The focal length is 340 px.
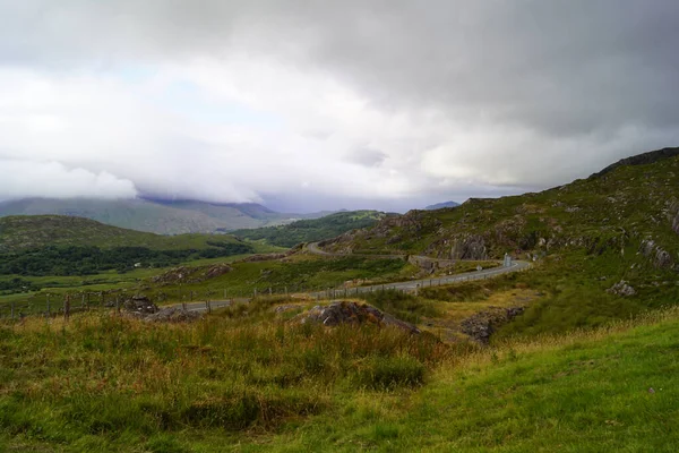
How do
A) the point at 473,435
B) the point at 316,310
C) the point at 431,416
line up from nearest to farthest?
the point at 473,435 < the point at 431,416 < the point at 316,310

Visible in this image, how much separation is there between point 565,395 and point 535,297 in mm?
37649

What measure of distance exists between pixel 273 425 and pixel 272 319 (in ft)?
39.0

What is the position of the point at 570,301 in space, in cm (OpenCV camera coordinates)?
(2484, 808, 3684)

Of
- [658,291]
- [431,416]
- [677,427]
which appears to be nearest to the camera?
[677,427]

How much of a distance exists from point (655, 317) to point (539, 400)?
40.0ft

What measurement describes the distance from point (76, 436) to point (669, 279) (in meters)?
52.4

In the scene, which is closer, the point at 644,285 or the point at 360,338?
the point at 360,338

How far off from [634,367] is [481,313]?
2609 cm

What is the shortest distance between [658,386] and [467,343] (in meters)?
13.4

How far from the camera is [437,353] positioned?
14.7 m

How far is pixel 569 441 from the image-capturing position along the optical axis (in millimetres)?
6203

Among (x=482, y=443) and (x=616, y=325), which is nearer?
(x=482, y=443)

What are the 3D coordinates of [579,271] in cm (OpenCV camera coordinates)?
(3658, 680, 5222)

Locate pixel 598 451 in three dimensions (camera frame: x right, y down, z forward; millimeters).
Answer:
(4275, 3714, 5676)

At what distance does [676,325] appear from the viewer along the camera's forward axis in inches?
496

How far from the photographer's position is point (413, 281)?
53.5 m

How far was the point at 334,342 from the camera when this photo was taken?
13547 mm

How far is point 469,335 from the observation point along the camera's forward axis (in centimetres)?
2812

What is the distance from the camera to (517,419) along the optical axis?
25.0 ft

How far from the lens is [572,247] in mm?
72062

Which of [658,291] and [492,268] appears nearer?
[658,291]

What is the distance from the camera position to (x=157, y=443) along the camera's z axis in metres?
7.12
